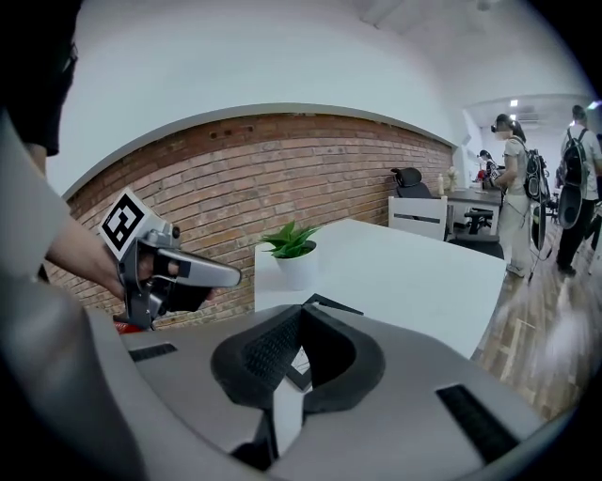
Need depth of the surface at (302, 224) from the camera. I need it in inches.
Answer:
33.3 in.
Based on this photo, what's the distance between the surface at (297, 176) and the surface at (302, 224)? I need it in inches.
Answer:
11.3 in.
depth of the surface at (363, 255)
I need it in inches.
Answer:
17.4 in.
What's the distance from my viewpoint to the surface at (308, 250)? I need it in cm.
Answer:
33.3 cm.
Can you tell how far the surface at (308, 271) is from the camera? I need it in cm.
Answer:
32.3 cm.
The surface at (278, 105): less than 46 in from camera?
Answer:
Yes.
